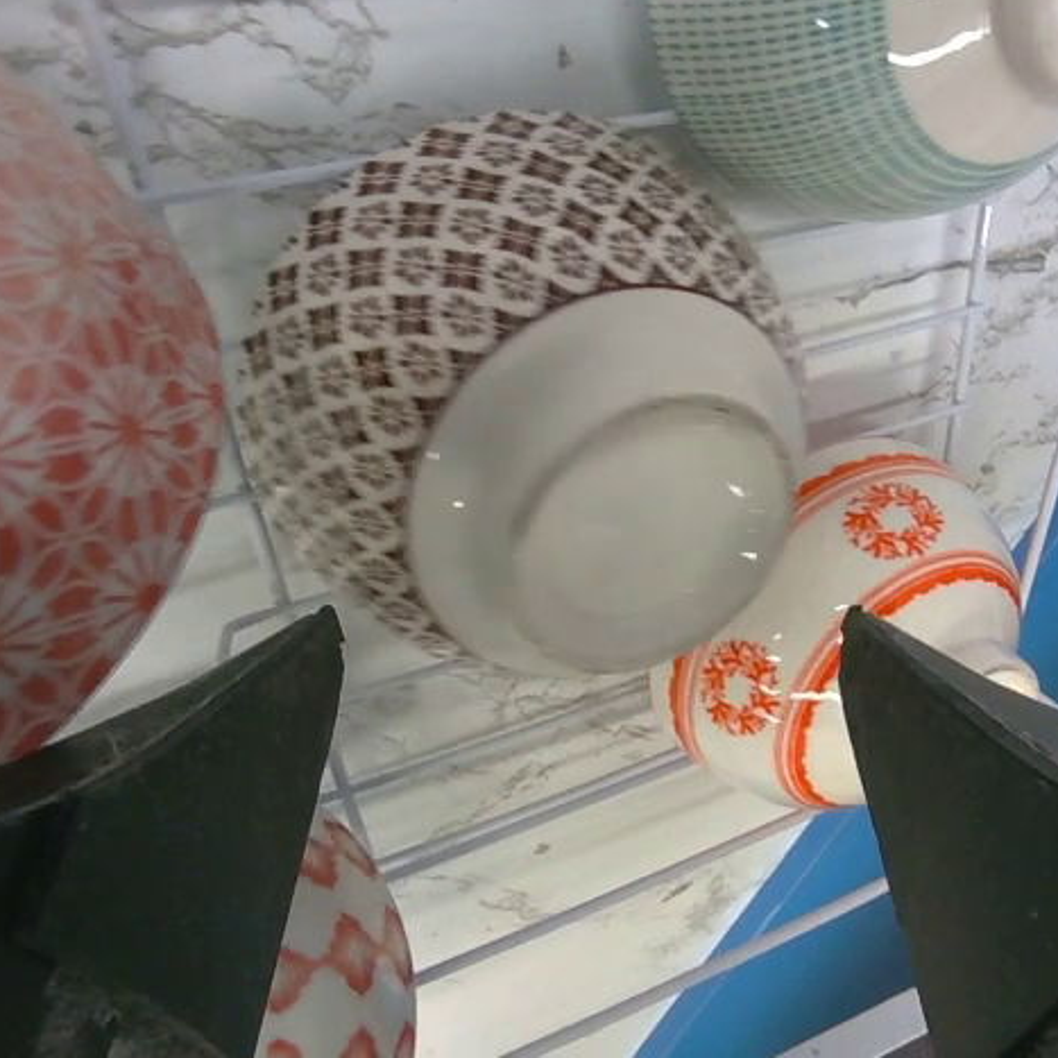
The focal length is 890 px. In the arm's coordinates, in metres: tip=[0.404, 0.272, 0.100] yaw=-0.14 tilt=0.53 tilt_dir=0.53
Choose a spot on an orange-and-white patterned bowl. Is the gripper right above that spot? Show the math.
Orange-and-white patterned bowl: at (891, 538)
Going straight down, the gripper lands at: (587, 639)
Offset right in the image ≈ 0.093 m
Offset up in the image ≈ -0.020 m, after correcting for the viewing angle (in raw pixels, the point is above the landing spot)
Image right, in the arm's axes = (cos(yaw), sin(yaw)) = (cos(-0.14), sin(-0.14)) = (0.990, -0.140)
Image up, in the arm's axes = (-sin(yaw), cos(yaw)) = (0.140, 0.990)
Move = offset right × image right + offset up × image up = 0.093 × (0.990, -0.140) + (-0.020) × (0.140, 0.990) = (0.089, -0.033) m
Goal = tip + move = (0.404, 0.272) + (0.089, -0.033) = (0.493, 0.239) m
Distance to move = √(0.089² + (-0.033)²) = 0.095 m
Lined up (within 0.02 m)? 0.095 ≥ 0.02, so no
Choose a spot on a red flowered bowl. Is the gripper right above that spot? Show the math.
Red flowered bowl: at (50, 406)
Going straight down, the gripper lands at: (587, 639)
Offset right in the image ≈ -0.061 m
Offset up in the image ≈ 0.062 m
Image right, in the arm's axes = (cos(yaw), sin(yaw)) = (cos(-0.14), sin(-0.14)) = (0.990, -0.140)
Image up, in the arm's axes = (-sin(yaw), cos(yaw)) = (0.140, 0.990)
Move = offset right × image right + offset up × image up = -0.061 × (0.990, -0.140) + 0.062 × (0.140, 0.990) = (-0.052, 0.070) m
Goal = tip + move = (0.404, 0.272) + (-0.052, 0.070) = (0.352, 0.342) m
Distance to move = √((-0.052)² + 0.070²) = 0.087 m
Lined up (within 0.02 m)? 0.087 ≥ 0.02, so no
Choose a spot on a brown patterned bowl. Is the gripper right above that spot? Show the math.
Brown patterned bowl: at (519, 390)
Going straight down, the gripper lands at: (587, 639)
Offset right in the image ≈ -0.007 m
Offset up in the image ≈ 0.045 m
Image right, in the arm's axes = (cos(yaw), sin(yaw)) = (cos(-0.14), sin(-0.14)) = (0.990, -0.140)
Image up, in the arm's axes = (-sin(yaw), cos(yaw)) = (0.140, 0.990)
Move = offset right × image right + offset up × image up = -0.007 × (0.990, -0.140) + 0.045 × (0.140, 0.990) = (-0.001, 0.046) m
Goal = tip + move = (0.404, 0.272) + (-0.001, 0.046) = (0.403, 0.318) m
Distance to move = √((-0.001)² + 0.046²) = 0.046 m
Lined up (within 0.02 m)? 0.046 ≥ 0.02, so no
